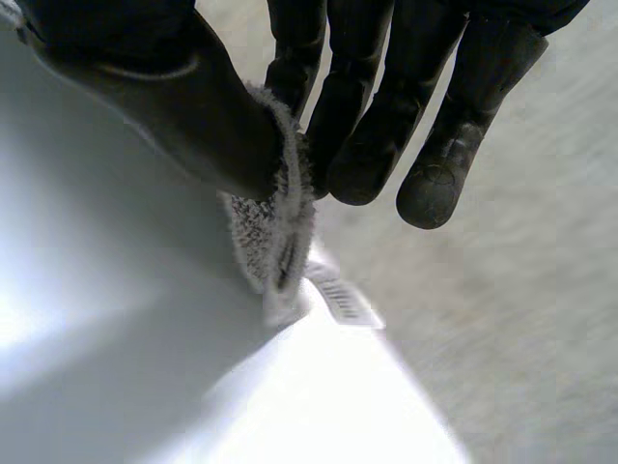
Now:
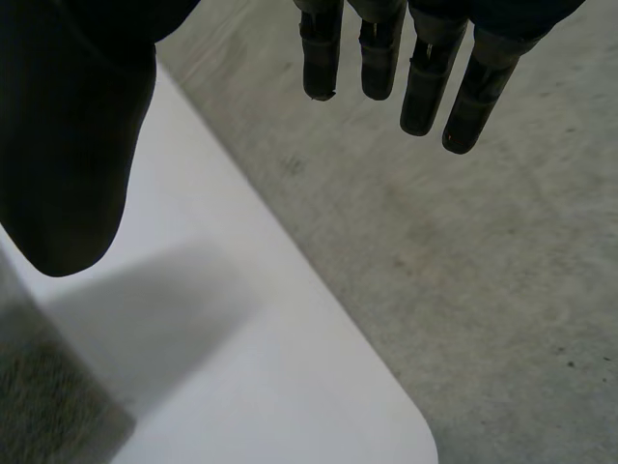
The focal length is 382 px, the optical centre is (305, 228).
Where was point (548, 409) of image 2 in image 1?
out of view
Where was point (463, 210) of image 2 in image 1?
[511, 265]
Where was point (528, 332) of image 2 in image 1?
[582, 389]
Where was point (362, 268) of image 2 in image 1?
[411, 316]
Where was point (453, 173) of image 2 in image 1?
[500, 230]
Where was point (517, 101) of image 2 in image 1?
[560, 164]
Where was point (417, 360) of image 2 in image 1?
[466, 410]
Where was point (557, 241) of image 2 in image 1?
[608, 298]
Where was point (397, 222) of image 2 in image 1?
[445, 274]
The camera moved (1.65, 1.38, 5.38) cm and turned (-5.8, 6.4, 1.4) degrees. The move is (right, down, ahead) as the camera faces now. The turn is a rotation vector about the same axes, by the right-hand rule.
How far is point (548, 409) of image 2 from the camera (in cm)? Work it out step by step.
Same point in image 1: out of view, so can't triangulate
Depth ≈ 51.2 cm
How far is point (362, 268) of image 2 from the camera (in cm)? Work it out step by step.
Same point in image 1: (411, 316)
Lens distortion: small
With the camera's turn undone = (411, 316) rotated by (5.8, -6.4, -1.4) degrees = (366, 272)
Shift in x = 366 − 362 = 4 px, too small to triangulate
Depth ≈ 54.9 cm
